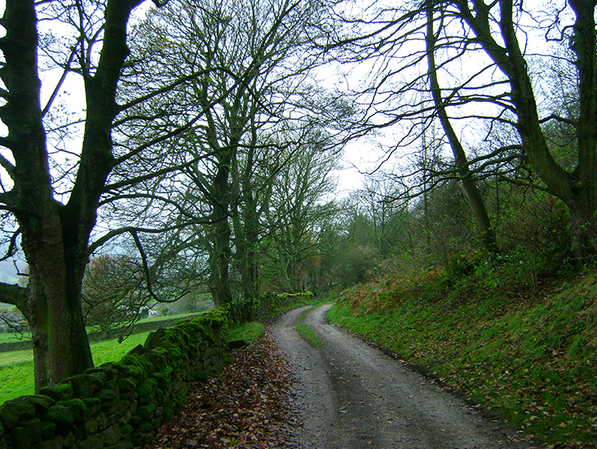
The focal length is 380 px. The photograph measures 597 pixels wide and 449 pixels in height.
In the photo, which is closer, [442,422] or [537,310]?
[442,422]

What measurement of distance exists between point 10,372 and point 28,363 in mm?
1447

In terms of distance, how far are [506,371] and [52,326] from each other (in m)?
6.53

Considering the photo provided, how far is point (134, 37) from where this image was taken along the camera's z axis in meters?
9.27

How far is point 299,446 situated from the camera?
4714mm

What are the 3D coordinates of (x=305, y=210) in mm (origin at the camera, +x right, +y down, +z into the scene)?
(373, -775, 20469)

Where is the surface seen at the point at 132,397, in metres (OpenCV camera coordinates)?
(-2.04, 2.13, 4.66)

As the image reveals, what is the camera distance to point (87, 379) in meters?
4.03

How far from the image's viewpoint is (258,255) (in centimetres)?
1451

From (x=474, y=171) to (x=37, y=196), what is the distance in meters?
8.03

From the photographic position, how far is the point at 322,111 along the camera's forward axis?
27.6 ft

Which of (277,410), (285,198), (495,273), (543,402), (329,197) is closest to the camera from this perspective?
(543,402)

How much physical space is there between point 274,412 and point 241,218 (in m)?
6.56

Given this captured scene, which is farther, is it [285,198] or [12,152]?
[285,198]

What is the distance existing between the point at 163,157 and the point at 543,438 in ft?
21.6

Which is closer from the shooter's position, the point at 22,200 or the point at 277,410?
the point at 22,200

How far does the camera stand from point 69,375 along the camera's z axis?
4992 mm

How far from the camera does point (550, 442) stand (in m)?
3.91

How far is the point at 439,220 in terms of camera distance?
13871 millimetres

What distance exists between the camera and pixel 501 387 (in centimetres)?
540

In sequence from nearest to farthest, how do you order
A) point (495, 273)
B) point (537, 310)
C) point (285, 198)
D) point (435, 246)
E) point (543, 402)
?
1. point (543, 402)
2. point (537, 310)
3. point (495, 273)
4. point (435, 246)
5. point (285, 198)

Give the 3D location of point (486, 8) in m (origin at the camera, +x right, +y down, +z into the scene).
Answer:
(3.68, -4.22, 7.40)

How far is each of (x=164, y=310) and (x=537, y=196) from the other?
32222mm
